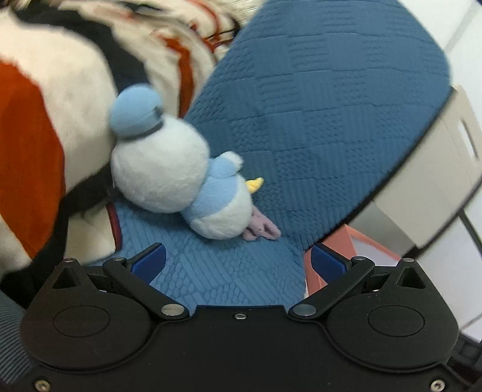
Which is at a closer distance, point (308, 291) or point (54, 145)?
point (54, 145)

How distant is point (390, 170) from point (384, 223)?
161 mm

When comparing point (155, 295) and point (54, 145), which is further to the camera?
point (54, 145)

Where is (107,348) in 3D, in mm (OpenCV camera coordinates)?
(-34, 40, 40)

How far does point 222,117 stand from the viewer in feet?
1.228

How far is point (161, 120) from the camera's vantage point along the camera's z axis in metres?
0.245

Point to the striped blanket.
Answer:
(45, 135)

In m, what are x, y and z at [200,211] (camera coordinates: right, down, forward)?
(-0.056, 0.026, 0.310)

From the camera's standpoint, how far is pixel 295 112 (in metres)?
0.356

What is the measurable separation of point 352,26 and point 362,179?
0.930ft

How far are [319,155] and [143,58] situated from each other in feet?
1.125

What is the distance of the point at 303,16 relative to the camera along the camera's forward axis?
26.3 centimetres

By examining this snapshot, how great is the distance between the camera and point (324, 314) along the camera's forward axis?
0.060m

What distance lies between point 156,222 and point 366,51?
441 millimetres

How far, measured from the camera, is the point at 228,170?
1.057 feet

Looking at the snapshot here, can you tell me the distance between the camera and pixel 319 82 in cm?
31.9

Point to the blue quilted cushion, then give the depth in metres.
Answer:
[316,105], 0.344 metres

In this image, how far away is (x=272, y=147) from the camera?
394 millimetres

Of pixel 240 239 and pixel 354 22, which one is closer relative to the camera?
pixel 354 22
